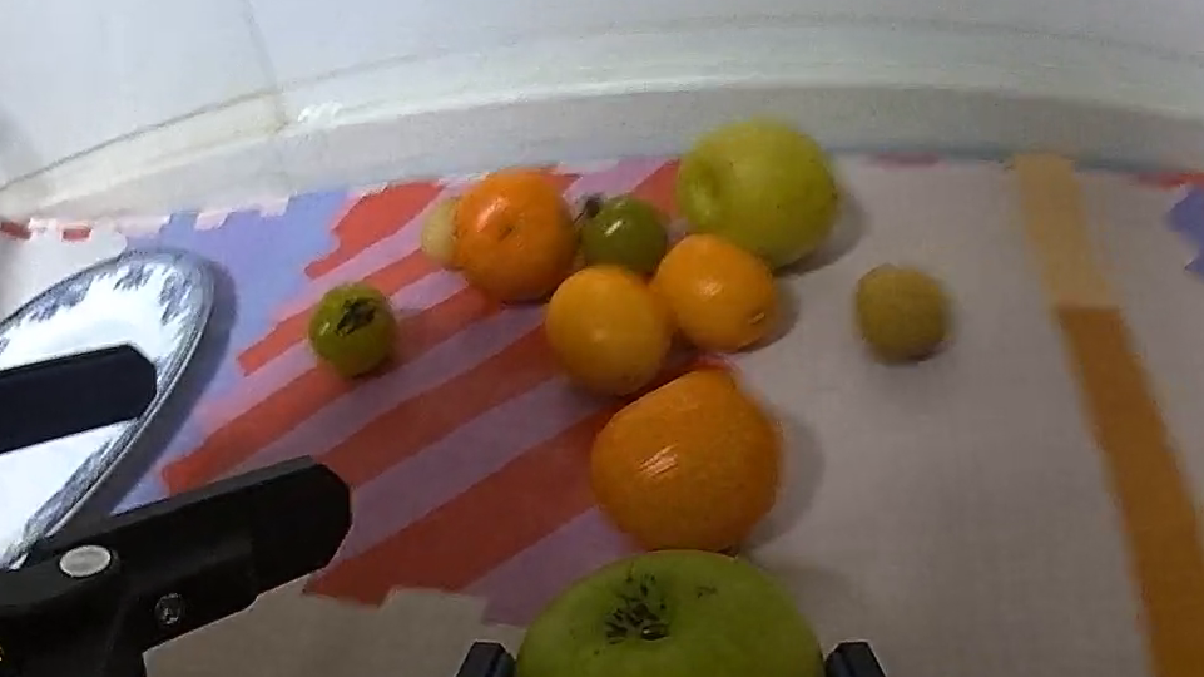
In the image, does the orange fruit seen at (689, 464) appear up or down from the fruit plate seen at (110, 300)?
down
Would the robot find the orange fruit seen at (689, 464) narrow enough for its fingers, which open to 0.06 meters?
yes
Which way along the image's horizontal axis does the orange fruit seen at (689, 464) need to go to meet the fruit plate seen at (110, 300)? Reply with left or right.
left
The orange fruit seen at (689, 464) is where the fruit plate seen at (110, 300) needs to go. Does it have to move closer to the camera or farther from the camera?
closer
